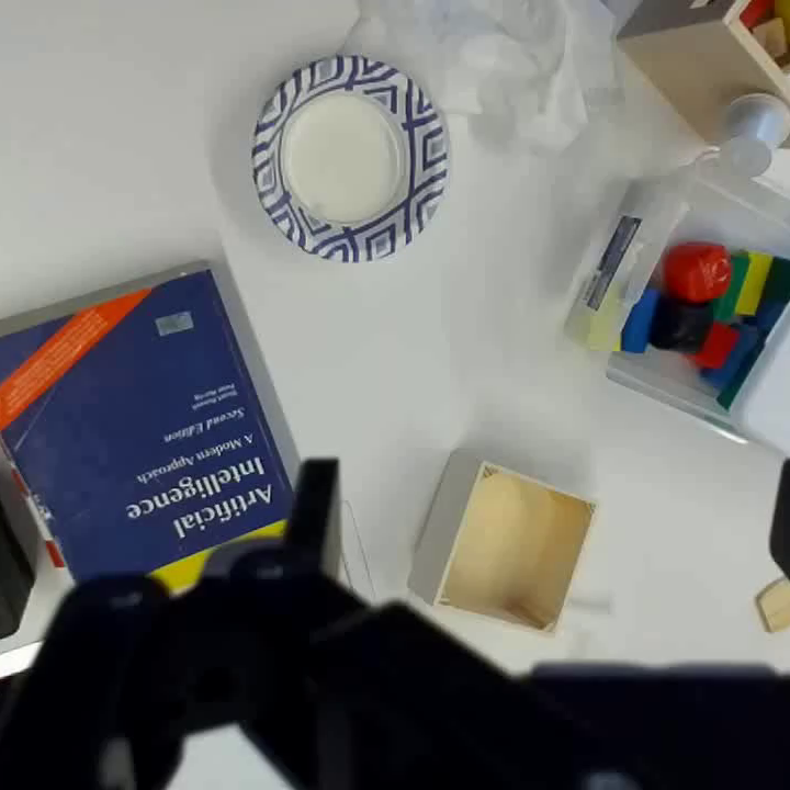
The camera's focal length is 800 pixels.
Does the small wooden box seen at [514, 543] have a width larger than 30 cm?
no

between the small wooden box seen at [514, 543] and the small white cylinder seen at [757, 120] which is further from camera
The farther one is the small wooden box.

